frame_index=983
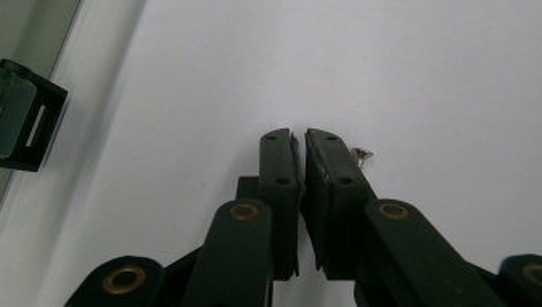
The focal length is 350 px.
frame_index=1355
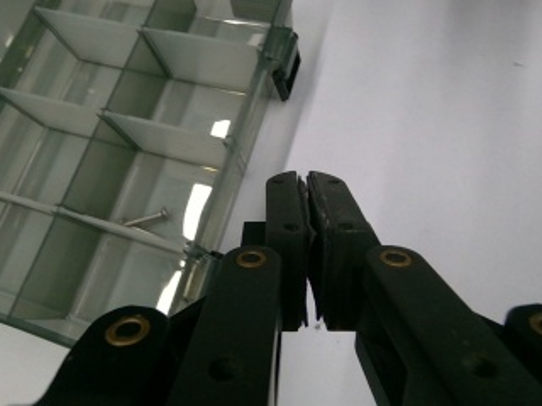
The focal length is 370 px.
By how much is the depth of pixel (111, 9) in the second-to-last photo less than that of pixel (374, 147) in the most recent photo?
7.5 cm
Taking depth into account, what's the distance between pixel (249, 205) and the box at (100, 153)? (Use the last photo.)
approximately 7.6 cm
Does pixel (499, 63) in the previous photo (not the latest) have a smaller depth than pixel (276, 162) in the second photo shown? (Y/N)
Y
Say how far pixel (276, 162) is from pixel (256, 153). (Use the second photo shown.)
approximately 1.3 cm
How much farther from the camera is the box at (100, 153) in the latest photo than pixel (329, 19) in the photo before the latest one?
5.6 cm
